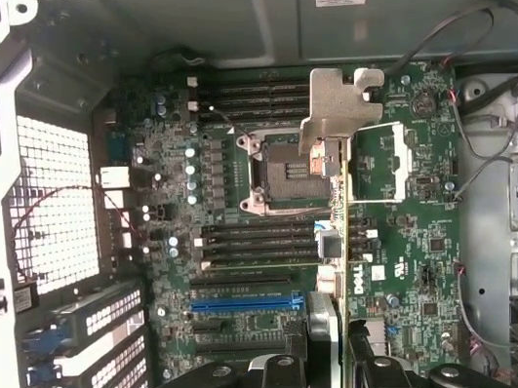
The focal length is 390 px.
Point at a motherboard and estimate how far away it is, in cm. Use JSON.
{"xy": [240, 211], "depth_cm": 34.2}
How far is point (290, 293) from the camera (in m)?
0.34
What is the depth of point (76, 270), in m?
0.28
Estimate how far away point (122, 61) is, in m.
0.30
